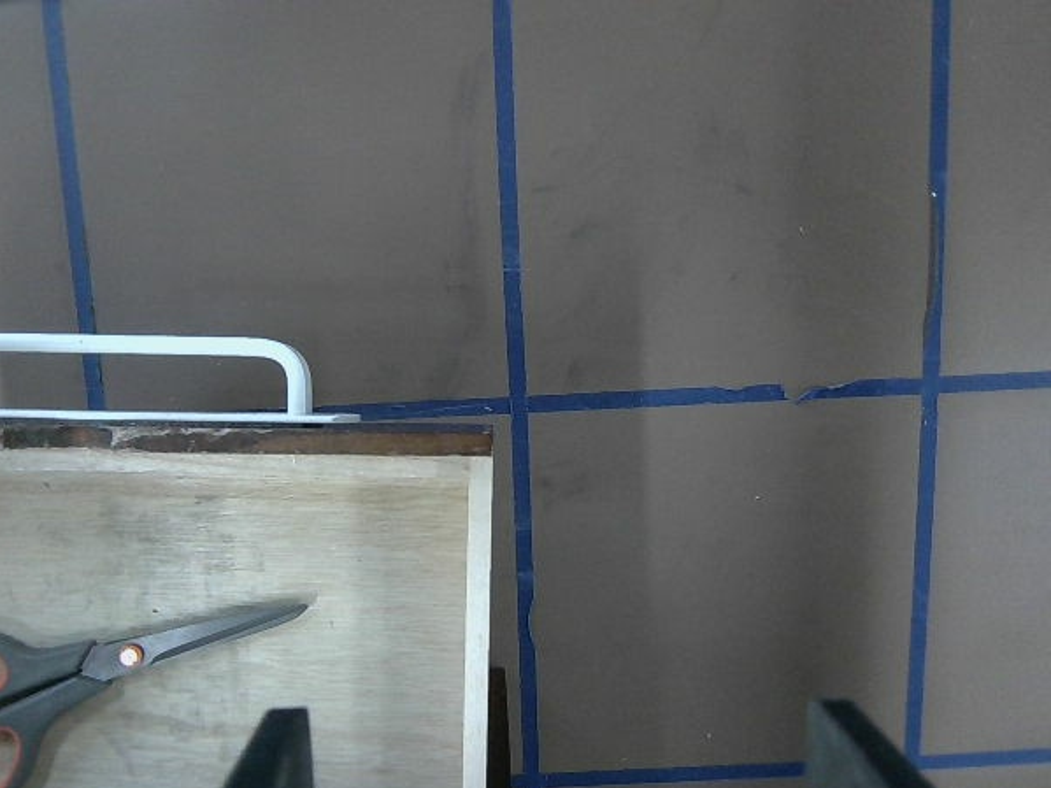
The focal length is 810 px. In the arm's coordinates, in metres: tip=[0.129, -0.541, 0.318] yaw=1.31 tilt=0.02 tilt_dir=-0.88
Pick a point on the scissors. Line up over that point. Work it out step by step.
Scissors: pixel (88, 674)
Going straight down, the gripper lands at: (521, 461)
Offset right in the image ≈ -0.191 m
Offset up in the image ≈ -0.069 m
Image right, in the arm's axes = (cos(yaw), sin(yaw)) = (cos(1.31), sin(1.31)) = (0.258, 0.966)
Image up, in the arm's axes = (-sin(yaw), cos(yaw)) = (-0.966, 0.258)
Move = offset right · image right + offset up · image up = -0.191 · (0.258, 0.966) + (-0.069) · (-0.966, 0.258) = (0.017, -0.202) m
Target = tip + move = (0.129, -0.541) + (0.017, -0.202) = (0.146, -0.743) m
Length of the move = √(0.017² + (-0.202)²) = 0.203 m
Lined up already (within 0.02 m)? 0.203 ≥ 0.02, so no
